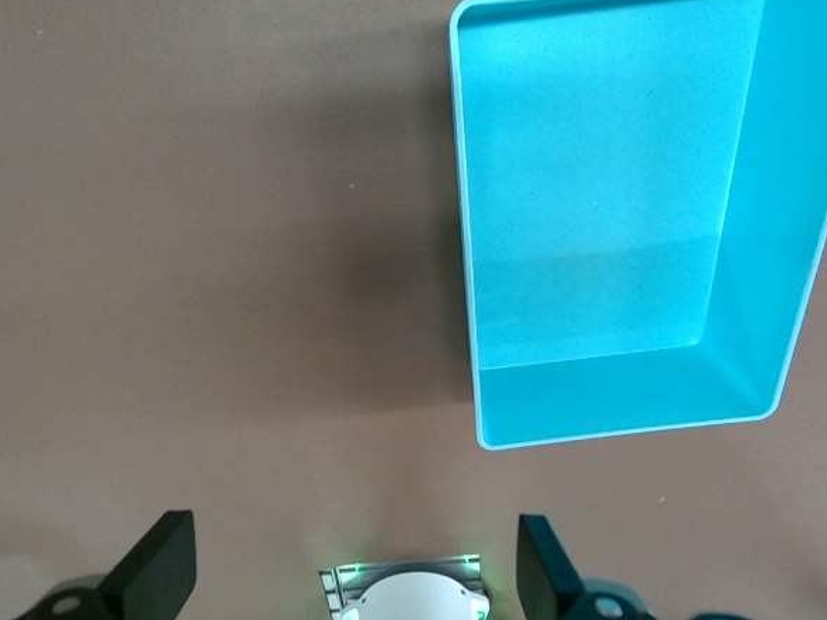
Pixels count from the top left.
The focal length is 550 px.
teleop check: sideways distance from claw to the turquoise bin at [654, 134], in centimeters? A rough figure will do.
Right by 21 centimeters
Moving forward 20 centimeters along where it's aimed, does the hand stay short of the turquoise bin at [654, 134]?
Yes
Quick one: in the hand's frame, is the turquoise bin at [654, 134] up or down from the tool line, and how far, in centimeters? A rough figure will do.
Up by 18 centimeters
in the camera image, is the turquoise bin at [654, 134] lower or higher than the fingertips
Higher
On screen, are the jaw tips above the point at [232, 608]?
Yes
